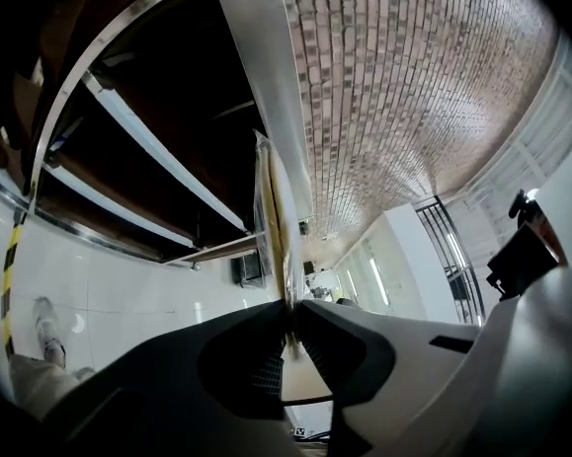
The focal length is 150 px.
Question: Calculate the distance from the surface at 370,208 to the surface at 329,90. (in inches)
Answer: Around 73.4 in

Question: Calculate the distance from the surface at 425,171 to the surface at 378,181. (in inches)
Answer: Around 30.5 in

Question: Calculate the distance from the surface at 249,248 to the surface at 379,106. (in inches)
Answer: Around 47.3 in

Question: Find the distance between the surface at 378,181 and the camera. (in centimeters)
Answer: Around 139.5 cm

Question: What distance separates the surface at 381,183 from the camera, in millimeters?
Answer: Around 1440 mm

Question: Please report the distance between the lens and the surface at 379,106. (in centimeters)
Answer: Around 63.7 cm

